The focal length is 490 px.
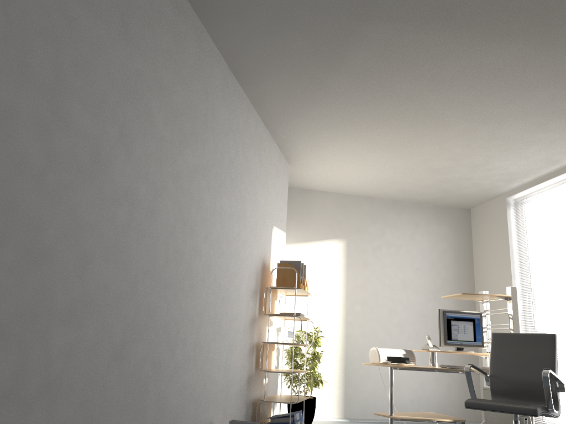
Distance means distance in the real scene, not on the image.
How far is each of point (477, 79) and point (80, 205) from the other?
3.22 metres

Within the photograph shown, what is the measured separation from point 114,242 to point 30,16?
1029 millimetres

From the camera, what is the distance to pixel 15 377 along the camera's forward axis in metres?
1.75

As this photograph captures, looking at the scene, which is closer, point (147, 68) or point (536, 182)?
point (147, 68)

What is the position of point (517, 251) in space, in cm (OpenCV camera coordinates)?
(306, 52, 641)

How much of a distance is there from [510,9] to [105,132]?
2.60 meters

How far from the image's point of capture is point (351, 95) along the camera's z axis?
429 cm

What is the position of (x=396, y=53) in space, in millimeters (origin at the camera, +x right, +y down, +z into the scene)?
(844, -1183, 3661)

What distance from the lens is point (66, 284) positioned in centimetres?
202

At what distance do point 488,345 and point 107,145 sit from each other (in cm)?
463

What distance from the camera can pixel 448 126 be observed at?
15.6 ft

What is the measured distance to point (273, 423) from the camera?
4379mm

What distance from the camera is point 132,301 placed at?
98.6 inches

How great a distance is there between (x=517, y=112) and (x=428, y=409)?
13.2ft

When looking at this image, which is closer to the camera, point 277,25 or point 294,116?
point 277,25

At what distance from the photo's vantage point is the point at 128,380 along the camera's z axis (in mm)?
2458

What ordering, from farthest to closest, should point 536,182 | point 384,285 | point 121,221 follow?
point 384,285 → point 536,182 → point 121,221

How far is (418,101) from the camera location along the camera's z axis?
14.2 feet

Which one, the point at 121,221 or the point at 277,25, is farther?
the point at 277,25

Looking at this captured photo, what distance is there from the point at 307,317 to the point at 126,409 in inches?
109

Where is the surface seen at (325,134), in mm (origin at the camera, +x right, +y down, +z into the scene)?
(439, -801, 5095)

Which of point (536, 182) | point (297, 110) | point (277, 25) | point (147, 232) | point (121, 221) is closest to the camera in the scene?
point (121, 221)

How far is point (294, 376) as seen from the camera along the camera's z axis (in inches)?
217
